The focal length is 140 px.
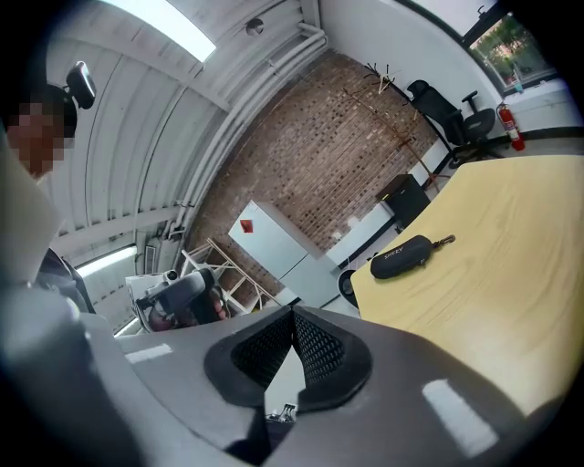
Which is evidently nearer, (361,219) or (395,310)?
(395,310)

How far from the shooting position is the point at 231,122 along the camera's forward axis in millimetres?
1448

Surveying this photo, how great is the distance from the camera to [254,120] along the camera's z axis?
167.2 centimetres

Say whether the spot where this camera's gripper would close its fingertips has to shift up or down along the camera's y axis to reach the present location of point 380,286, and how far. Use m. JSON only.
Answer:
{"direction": "down", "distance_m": 0.077}

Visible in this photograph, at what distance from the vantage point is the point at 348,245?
76.74 inches

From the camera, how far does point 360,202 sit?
1753 millimetres

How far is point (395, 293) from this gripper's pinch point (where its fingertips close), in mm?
299

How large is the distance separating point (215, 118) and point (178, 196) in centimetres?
143.4

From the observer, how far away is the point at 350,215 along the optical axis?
1833mm

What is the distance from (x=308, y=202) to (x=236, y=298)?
2.39 m

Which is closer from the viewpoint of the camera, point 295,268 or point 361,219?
point 295,268

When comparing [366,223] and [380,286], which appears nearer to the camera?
[380,286]

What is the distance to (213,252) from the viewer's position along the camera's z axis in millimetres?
2390

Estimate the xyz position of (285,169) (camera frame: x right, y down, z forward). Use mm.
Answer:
(-100, -967, 1821)

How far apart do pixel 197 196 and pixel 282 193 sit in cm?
135.7

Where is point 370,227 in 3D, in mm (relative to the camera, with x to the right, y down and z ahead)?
(1119, -144, 1801)

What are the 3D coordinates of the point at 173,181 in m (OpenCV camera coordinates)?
(-1.849, -0.887, 1.668)

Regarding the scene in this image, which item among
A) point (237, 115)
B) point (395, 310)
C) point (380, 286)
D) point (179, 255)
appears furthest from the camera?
point (179, 255)

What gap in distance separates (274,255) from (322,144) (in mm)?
1590

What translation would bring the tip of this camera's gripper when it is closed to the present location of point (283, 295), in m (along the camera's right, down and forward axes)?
(-0.154, 1.000, 2.265)

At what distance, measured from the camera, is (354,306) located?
1056 mm

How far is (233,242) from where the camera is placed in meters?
2.30

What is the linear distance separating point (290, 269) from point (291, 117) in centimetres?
207.0

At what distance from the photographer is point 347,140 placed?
1545 millimetres

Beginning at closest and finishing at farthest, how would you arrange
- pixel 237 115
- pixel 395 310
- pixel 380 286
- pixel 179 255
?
pixel 395 310
pixel 380 286
pixel 237 115
pixel 179 255

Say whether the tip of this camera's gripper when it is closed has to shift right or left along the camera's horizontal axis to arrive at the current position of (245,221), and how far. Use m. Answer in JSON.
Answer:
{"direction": "left", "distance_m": 0.518}

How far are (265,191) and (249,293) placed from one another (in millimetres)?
1923
